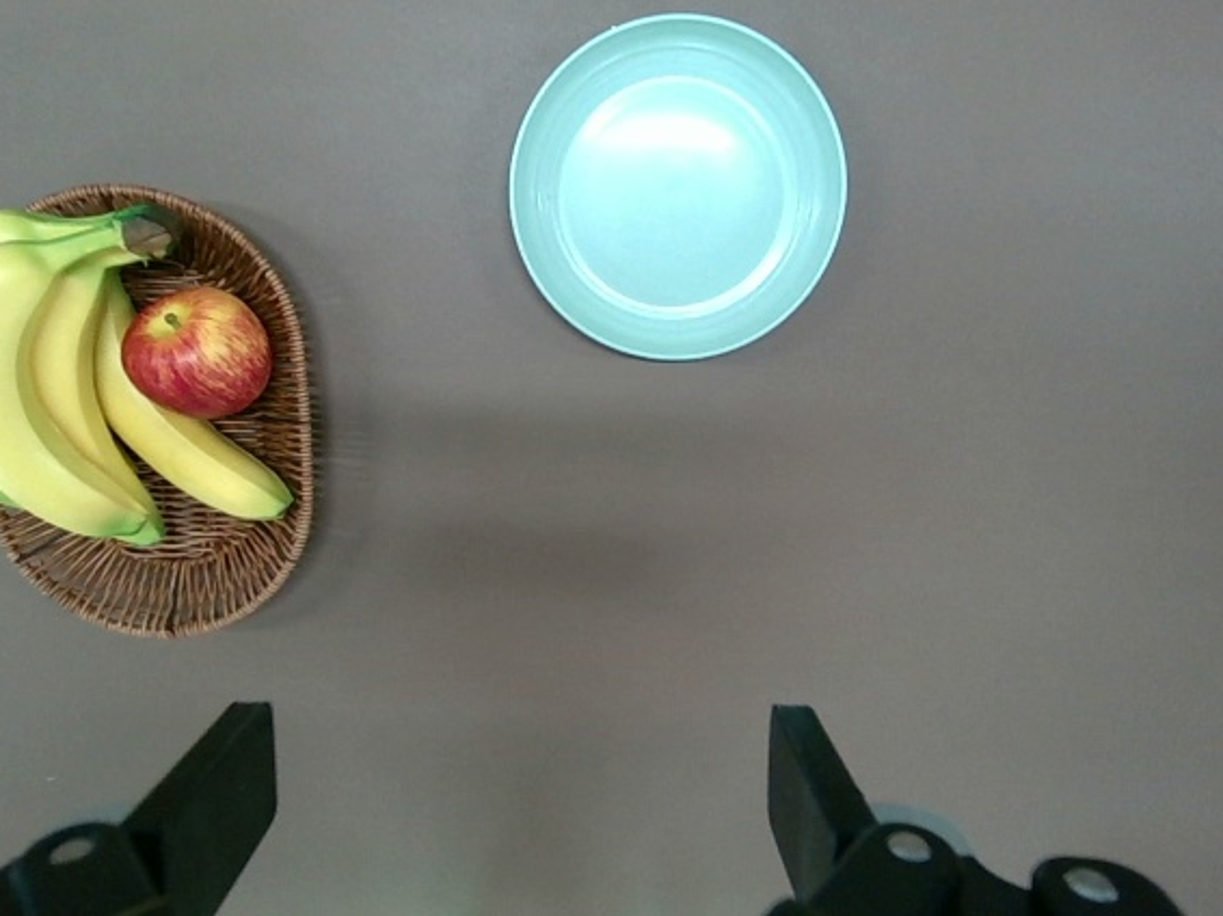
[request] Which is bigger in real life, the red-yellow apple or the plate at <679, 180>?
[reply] The plate
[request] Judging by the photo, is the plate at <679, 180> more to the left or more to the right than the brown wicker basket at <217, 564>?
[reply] Right
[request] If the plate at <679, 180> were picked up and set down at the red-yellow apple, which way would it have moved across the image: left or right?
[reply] Left
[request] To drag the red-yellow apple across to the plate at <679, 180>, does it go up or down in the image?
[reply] Up
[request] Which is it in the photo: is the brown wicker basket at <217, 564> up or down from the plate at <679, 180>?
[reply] Down
